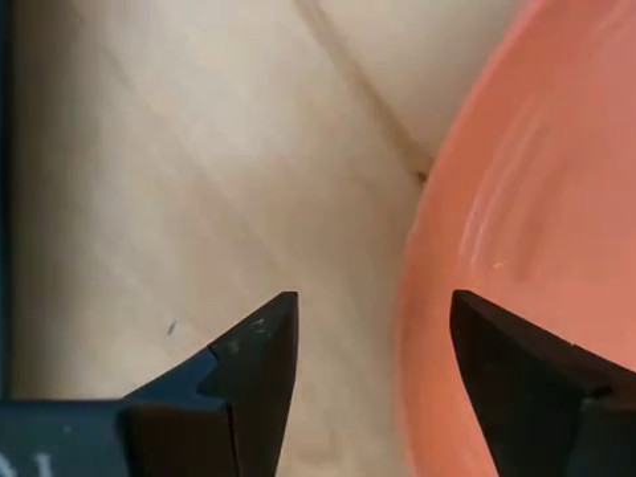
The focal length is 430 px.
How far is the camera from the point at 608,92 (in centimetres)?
11.1

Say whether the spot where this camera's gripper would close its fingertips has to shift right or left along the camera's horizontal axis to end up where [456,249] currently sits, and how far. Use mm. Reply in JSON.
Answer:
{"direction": "right", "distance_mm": 25}

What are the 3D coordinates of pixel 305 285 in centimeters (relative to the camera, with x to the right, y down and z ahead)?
(-0.4, 1.4, 12.8)

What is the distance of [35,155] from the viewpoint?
124 mm

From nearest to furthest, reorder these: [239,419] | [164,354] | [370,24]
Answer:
[239,419] < [370,24] < [164,354]

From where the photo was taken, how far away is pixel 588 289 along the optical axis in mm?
123

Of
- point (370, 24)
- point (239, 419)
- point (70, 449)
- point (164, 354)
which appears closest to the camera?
point (70, 449)

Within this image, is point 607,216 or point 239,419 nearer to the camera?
point 239,419

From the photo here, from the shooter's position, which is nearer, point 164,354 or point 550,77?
point 550,77

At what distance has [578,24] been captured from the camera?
0.108 meters

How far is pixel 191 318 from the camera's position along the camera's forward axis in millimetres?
133

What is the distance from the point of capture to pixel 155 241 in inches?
5.05

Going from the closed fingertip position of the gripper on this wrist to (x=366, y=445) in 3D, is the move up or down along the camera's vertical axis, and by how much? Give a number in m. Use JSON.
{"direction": "down", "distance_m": 0.048}

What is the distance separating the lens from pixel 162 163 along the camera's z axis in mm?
122

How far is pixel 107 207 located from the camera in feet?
0.417

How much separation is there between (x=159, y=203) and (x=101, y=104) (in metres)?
0.031

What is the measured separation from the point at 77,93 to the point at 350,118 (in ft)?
0.245

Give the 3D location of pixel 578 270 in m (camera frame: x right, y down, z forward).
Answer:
(0.077, 0.010, 0.122)

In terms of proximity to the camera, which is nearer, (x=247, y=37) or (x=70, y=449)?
(x=70, y=449)

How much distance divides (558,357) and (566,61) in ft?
0.275

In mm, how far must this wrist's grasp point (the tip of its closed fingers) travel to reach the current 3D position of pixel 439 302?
28

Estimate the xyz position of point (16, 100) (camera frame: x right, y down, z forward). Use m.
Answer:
(-0.083, -0.038, 0.121)

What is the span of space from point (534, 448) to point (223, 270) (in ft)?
0.299

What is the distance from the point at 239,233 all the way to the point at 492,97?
0.261 feet

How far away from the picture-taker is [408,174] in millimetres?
119

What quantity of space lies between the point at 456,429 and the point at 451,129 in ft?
0.315

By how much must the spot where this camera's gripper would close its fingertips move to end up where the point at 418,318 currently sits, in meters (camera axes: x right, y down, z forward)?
(0.015, 0.004, 0.020)
